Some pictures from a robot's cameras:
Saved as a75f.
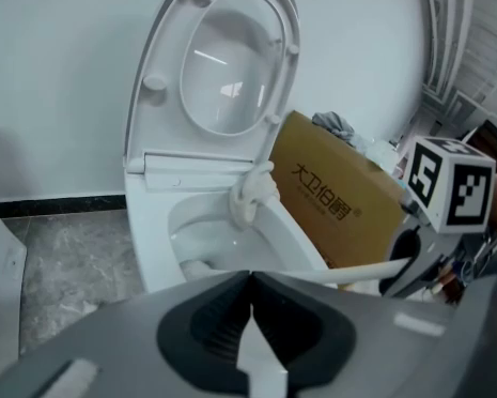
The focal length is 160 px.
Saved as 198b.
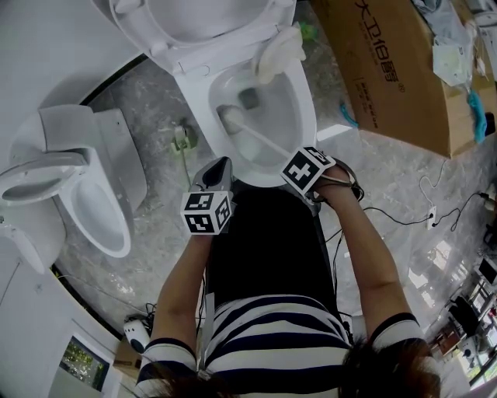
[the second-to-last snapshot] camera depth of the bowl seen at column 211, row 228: 18.2 inches
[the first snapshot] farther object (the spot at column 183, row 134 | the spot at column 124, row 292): The spot at column 124, row 292
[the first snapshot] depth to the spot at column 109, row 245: 20.8 inches
